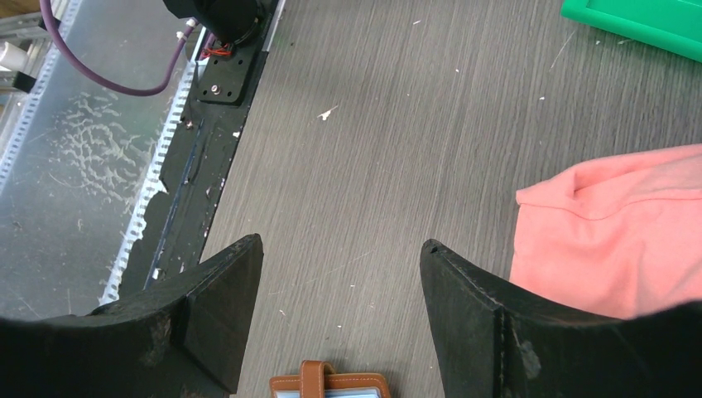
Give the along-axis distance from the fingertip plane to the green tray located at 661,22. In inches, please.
I'd say 5.9 inches.
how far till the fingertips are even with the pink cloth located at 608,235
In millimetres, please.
Looks like 38 millimetres.
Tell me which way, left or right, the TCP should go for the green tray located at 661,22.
Easy: right.
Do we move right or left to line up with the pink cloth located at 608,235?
Right, I think.
